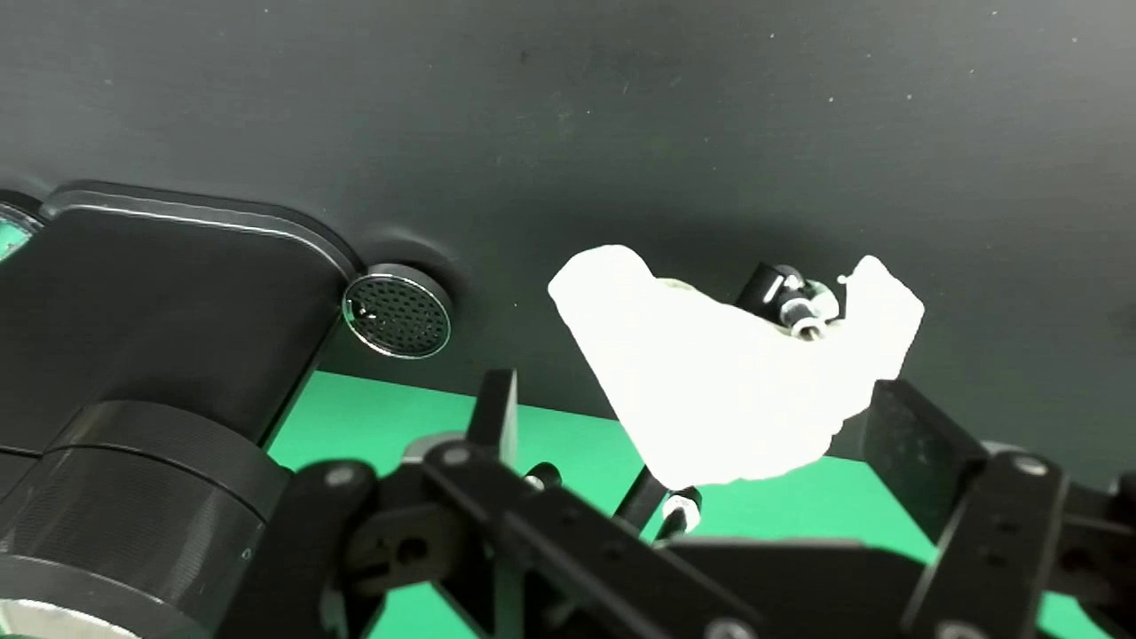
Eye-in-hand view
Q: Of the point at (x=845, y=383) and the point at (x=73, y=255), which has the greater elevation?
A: point at (x=845, y=383)
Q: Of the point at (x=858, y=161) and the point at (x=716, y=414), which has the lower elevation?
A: point at (x=858, y=161)
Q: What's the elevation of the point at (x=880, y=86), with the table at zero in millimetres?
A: 0
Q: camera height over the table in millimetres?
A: 412
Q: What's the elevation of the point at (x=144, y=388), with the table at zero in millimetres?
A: 175
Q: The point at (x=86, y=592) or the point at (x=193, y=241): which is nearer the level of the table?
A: point at (x=193, y=241)
